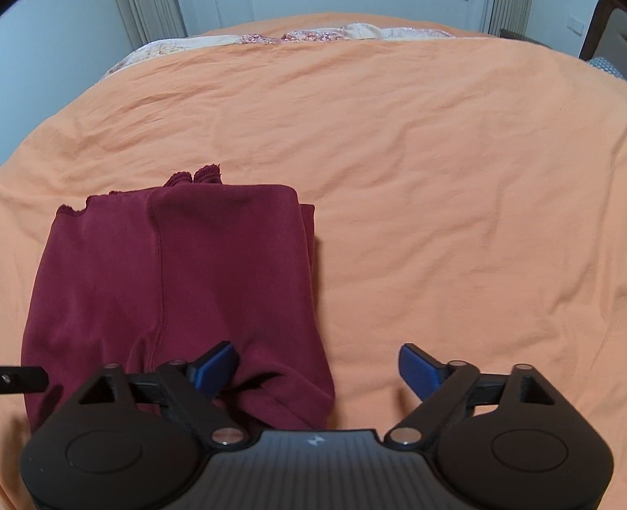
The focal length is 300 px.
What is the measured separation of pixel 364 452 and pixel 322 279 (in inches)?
7.33

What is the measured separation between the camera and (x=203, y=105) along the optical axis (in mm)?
385

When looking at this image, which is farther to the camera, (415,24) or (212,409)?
(415,24)

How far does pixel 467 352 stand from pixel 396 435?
0.170 metres

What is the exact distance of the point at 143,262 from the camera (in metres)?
0.182

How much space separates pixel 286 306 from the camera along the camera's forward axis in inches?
5.97

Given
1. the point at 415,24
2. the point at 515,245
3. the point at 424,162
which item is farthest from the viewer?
the point at 415,24

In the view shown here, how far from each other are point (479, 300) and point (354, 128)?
233mm

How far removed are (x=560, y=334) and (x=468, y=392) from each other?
0.621 ft

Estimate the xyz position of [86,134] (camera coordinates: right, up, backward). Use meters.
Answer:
(-0.385, 0.213, -0.380)

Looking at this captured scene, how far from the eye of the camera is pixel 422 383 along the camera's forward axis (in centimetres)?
11.0

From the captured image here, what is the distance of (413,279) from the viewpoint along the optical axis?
0.230 metres

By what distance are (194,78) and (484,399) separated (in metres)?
0.543

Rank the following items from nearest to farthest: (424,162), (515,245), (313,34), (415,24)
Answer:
(515,245) < (424,162) < (313,34) < (415,24)

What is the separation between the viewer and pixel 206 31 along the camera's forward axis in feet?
6.200

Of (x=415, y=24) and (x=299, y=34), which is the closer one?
(x=299, y=34)

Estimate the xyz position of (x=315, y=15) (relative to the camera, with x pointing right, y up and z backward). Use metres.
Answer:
(0.005, 1.055, -1.026)

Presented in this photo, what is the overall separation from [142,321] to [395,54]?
54.1 centimetres

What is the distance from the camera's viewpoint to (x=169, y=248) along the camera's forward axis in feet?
0.598

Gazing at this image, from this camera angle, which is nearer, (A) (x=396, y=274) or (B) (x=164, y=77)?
(A) (x=396, y=274)

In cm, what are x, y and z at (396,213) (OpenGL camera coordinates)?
(7.5, 3.8, -26.6)

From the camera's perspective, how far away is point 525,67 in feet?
1.218

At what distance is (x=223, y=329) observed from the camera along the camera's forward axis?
157mm
